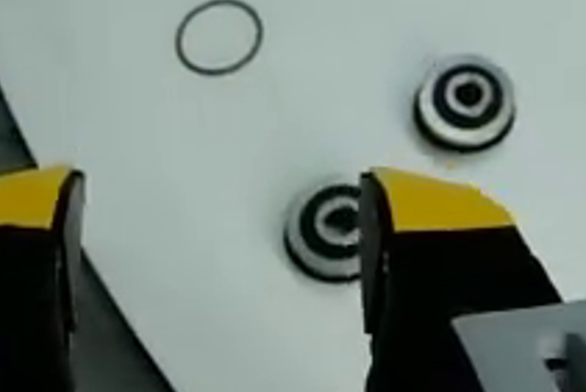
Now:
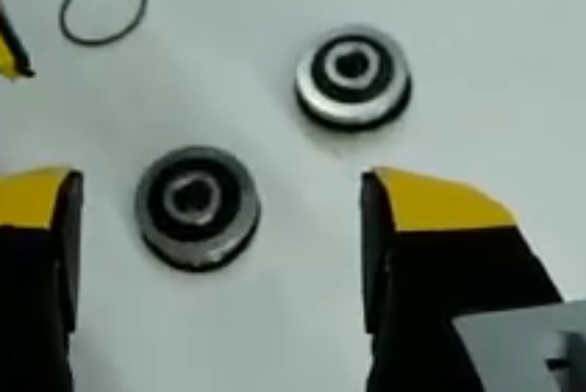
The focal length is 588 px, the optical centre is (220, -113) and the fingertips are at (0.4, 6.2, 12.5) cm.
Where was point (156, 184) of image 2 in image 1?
[307, 209]
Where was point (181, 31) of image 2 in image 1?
[301, 59]
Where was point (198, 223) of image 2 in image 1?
[346, 243]
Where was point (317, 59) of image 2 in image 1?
[438, 89]
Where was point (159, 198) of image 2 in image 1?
[310, 221]
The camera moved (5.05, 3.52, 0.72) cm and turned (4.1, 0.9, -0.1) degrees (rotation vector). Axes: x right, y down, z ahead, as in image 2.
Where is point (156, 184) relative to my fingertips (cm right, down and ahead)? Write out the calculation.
Same point in image 1: (307, 209)
Lens distortion: too large to triangulate
Depth by eye ≈ 17.9 cm
Right of the camera ≈ -2.1 cm
Down from the camera ≈ 10.0 cm
Offset = (right, down, depth) − fingertips = (-2.1, 10.0, 17.9) − (0.4, 6.2, 12.5) = (-2.5, 3.8, 5.4) cm
Between the fingers? no
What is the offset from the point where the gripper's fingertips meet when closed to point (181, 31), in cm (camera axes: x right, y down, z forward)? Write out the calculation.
Same point in image 1: (301, 59)
Lens distortion: small
Without the rotation = (301, 59) rotated by (-4.1, -0.9, 0.1) degrees = (293, 105)
Parallax in x = 293 − 181 = 112 px
Pixels from centre = 293 − 220 = 73 px
Depth = (focal length × move right − pixels from centre × move ahead) / parallax = (588 × 5.05 − 73 × 0.72) / 112 = (2969.4 − 52.56) / 112 = 2916.84 / 112 = 26.0 cm
Right of the camera = (x − centre x) × depth / focal length = (181 − 220) × 26.0 / 588 = -1.7 cm
Down from the camera = (y − centre y) × depth / focal length = (31 − (-113)) × 26.0 / 588 = 6.4 cm
Offset = (right, down, depth) − fingertips = (-1.7, 6.4, 26.0) − (0.4, 6.2, 12.5) = (-2.1, 0.2, 13.5) cm
Between the fingers? no
